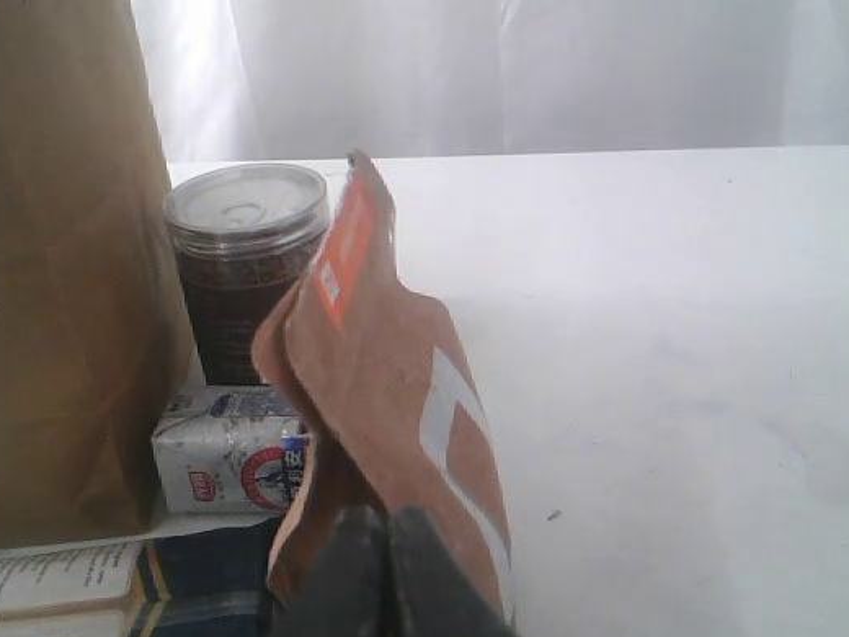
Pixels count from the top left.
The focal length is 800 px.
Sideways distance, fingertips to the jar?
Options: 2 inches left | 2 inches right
2 inches left
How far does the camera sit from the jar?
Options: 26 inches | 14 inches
14 inches
